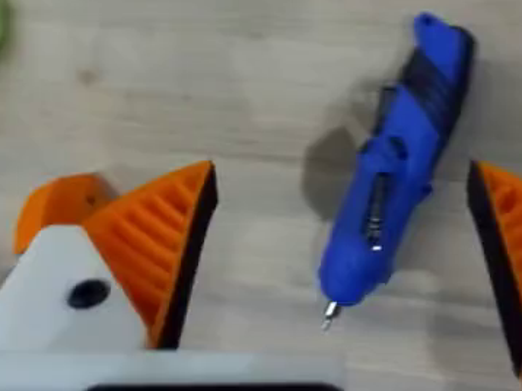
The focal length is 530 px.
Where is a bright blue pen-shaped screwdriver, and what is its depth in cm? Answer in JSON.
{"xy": [397, 155], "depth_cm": 34.8}
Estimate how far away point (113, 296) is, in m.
0.144
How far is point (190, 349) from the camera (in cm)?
41.1
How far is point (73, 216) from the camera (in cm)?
36.4
